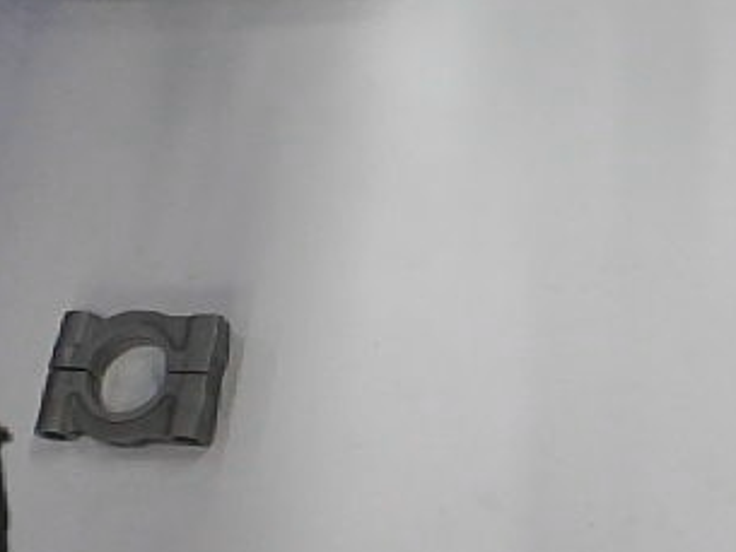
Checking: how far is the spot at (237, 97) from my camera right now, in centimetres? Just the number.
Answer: 40.2
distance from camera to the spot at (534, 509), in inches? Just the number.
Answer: 12.7
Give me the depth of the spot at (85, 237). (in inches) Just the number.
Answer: 15.3
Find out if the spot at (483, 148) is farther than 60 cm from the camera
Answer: nope
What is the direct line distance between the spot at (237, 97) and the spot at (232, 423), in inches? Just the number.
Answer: 4.6
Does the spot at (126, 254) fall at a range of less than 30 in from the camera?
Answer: yep
